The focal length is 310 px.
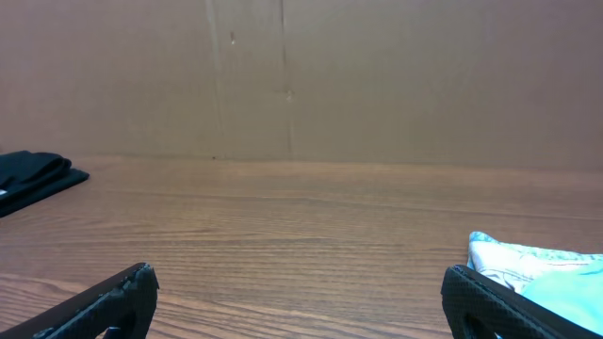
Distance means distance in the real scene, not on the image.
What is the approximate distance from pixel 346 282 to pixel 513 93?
1.483 ft

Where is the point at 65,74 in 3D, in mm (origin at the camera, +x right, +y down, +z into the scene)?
(-529, -212, 686)

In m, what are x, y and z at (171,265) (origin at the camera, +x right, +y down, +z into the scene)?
(-0.159, 0.121, 0.379)

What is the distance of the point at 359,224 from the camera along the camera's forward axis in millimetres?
437

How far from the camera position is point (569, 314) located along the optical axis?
0.24 meters

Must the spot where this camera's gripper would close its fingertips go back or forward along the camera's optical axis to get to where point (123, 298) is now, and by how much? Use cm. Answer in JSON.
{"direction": "back", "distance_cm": 1.7}

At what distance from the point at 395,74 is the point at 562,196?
0.33 meters

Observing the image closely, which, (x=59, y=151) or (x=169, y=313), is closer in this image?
(x=169, y=313)

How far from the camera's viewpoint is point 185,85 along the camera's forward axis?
25.02 inches

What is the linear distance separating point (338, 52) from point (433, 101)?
7.69 inches

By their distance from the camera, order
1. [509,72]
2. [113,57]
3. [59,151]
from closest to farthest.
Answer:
1. [509,72]
2. [113,57]
3. [59,151]

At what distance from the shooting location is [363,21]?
52.5cm

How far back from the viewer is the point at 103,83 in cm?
67.4

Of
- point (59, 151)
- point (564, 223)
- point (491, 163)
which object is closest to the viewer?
point (564, 223)

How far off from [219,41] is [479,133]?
520 mm

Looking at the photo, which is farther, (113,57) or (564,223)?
(113,57)

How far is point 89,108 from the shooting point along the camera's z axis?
0.71 m

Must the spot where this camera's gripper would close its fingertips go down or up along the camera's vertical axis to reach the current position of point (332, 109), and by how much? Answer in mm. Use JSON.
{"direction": "up", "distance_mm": 149}

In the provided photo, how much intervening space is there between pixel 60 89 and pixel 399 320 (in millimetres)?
839

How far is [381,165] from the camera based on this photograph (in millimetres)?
613

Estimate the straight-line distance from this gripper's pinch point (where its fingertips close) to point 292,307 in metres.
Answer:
0.24

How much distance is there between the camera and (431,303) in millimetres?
308

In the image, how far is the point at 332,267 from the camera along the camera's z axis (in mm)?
362

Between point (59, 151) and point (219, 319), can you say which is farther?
point (59, 151)

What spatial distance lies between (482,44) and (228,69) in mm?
458

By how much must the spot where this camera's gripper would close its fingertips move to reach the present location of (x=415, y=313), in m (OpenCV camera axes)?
(0.115, 0.108, 0.204)

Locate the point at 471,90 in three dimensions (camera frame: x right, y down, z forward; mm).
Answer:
(306, -137, 537)
